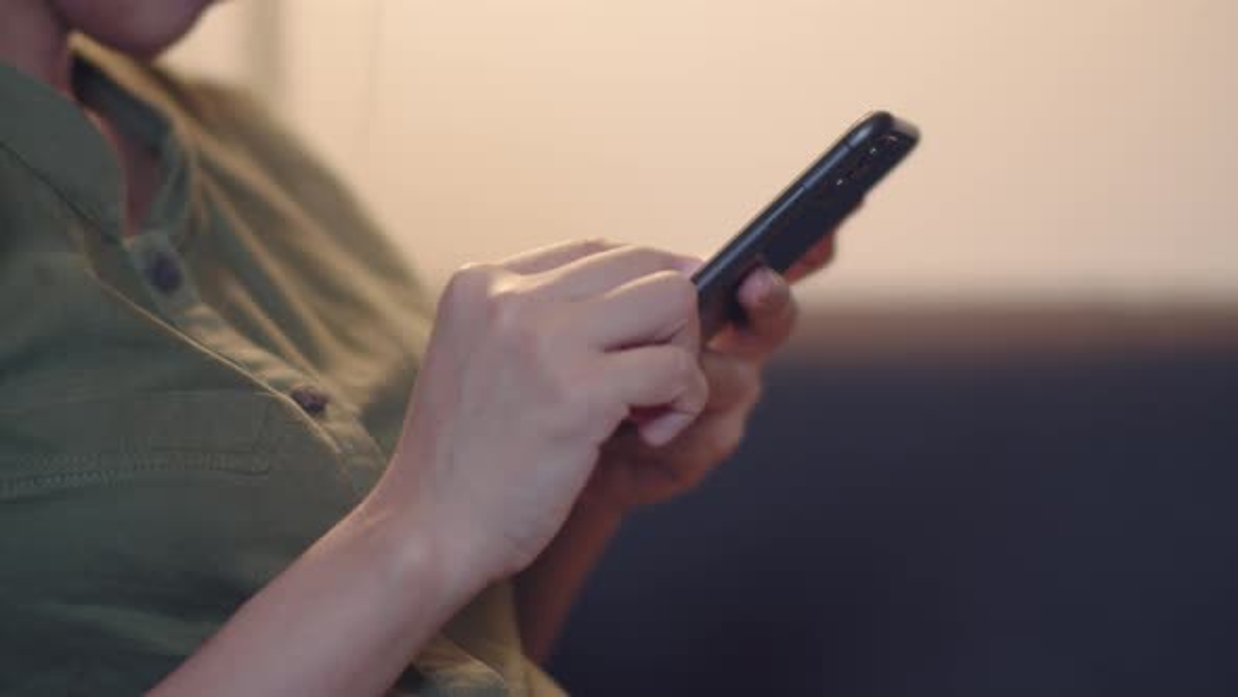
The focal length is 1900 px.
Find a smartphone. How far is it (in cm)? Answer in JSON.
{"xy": [802, 213], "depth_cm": 71.5}
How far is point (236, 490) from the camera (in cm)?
70.6
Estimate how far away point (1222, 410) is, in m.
0.94
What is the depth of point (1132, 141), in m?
1.01
